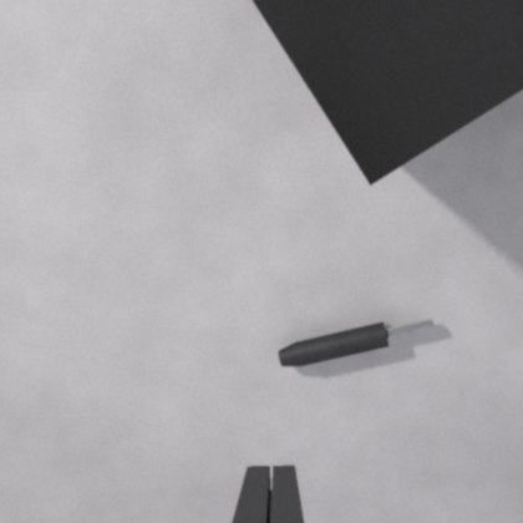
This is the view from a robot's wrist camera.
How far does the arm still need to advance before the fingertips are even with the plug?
About 11.3 cm.
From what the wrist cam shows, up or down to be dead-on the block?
Up, in its own frame.
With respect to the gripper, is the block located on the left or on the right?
For the block, it's right.
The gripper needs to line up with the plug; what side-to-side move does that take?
Roughly 2.3 cm right.
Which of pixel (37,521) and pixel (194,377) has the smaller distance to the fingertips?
Looks like pixel (194,377).
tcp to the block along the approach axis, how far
The block is 5.5 cm ahead.
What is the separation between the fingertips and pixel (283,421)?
The gap is 14.7 cm.
